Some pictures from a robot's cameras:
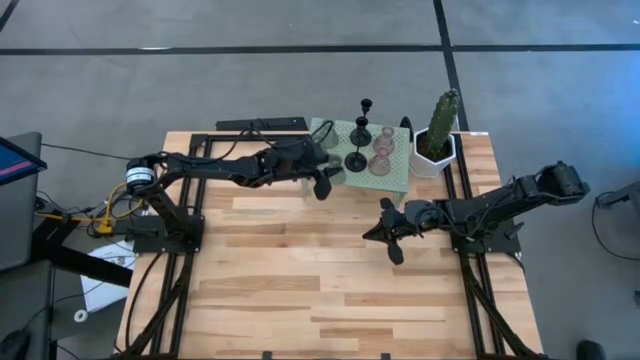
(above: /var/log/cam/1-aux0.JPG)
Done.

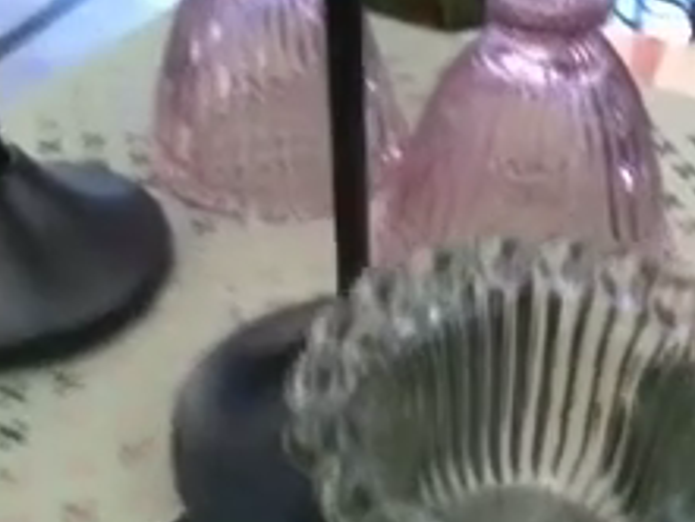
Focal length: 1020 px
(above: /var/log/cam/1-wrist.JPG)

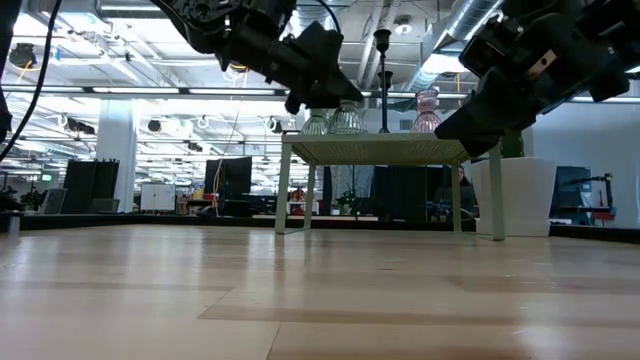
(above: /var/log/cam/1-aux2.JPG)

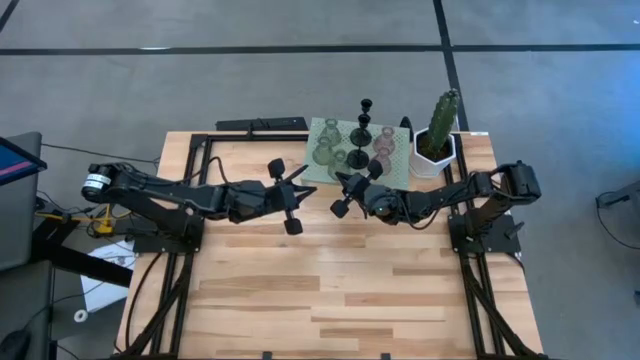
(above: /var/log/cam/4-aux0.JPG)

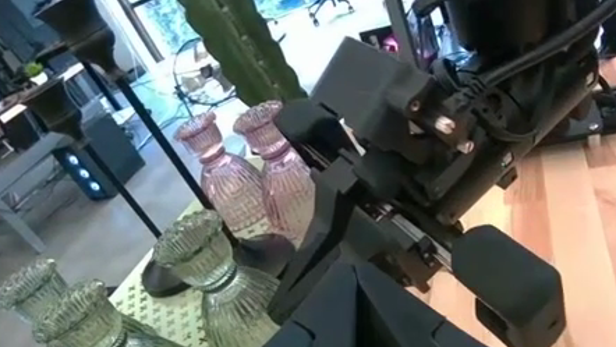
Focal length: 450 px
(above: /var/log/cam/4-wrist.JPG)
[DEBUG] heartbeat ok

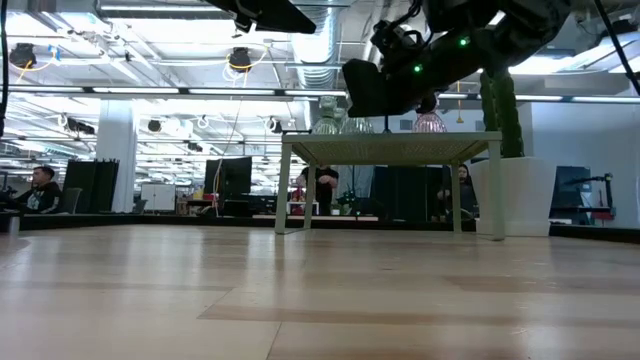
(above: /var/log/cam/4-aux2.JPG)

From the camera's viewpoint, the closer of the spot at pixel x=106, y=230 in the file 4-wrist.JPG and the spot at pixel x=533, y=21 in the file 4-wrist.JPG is the spot at pixel x=533, y=21 in the file 4-wrist.JPG.
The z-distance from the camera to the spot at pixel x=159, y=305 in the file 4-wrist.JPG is 13.8 in.
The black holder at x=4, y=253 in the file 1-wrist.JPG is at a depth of 8.5 in.
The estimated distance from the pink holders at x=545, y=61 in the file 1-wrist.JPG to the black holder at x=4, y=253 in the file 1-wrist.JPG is 4.6 in.
